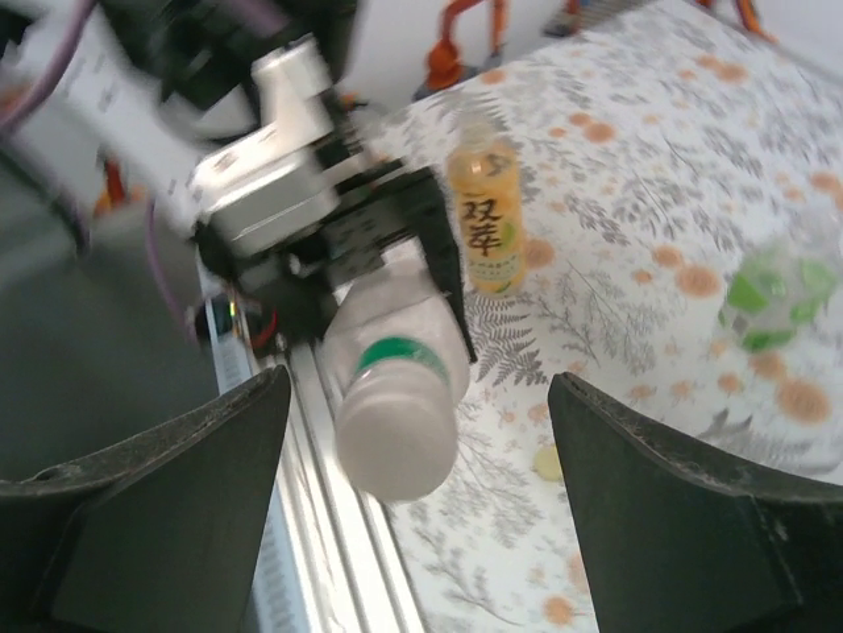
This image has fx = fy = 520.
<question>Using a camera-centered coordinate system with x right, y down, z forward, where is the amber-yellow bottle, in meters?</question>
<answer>(0.049, -0.126, 0.426)</answer>
